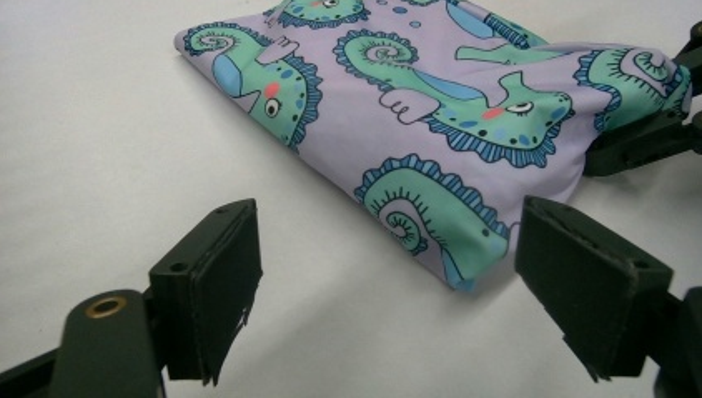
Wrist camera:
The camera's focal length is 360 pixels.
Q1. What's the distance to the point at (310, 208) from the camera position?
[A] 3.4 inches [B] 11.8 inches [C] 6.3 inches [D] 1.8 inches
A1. C

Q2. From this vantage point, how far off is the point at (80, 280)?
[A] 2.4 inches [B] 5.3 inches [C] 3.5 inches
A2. B

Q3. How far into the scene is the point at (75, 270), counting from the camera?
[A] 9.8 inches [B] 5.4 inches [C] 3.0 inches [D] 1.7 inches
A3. B

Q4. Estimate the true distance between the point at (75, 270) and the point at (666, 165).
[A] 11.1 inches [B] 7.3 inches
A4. A

